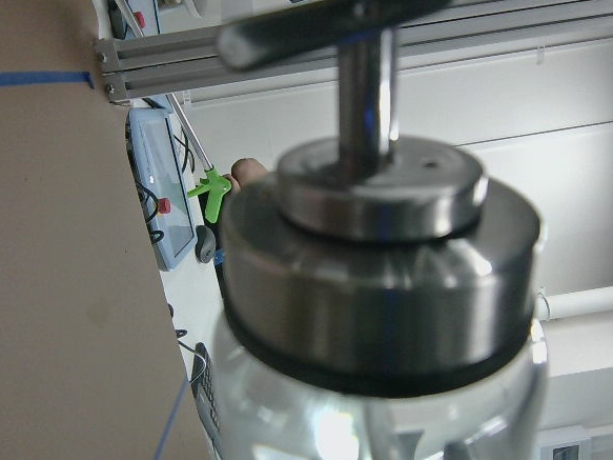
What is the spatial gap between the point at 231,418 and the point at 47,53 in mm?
362

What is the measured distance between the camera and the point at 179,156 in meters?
1.143

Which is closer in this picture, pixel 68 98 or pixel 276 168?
pixel 276 168

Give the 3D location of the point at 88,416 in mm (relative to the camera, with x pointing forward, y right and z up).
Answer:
(414, -182, -156)

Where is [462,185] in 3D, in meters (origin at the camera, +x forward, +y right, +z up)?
(0.213, 0.069, 0.020)

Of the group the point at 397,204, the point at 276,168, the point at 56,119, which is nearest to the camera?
the point at 397,204

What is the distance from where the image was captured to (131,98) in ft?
1.758

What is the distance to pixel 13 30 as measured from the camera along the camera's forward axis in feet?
1.254

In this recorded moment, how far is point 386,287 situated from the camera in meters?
0.185

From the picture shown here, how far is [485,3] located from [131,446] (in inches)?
22.56

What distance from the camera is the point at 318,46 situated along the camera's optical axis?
0.177 meters

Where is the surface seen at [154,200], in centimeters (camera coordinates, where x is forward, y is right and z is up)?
(85.4, -26.6, 5.2)

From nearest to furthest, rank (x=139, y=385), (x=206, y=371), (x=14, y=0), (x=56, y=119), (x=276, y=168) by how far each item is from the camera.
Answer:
(x=276, y=168) → (x=14, y=0) → (x=56, y=119) → (x=139, y=385) → (x=206, y=371)

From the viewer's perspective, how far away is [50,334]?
376 millimetres

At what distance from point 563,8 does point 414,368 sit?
47.0cm

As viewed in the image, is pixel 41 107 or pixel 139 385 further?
pixel 139 385

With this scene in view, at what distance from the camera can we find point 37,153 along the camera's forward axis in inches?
15.47

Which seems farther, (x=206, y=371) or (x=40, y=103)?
(x=206, y=371)

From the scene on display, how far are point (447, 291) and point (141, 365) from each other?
432 millimetres

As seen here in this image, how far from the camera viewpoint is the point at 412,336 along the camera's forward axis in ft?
0.627

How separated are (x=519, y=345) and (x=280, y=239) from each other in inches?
5.27

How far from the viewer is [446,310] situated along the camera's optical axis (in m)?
0.193

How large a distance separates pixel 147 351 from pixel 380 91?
456 millimetres
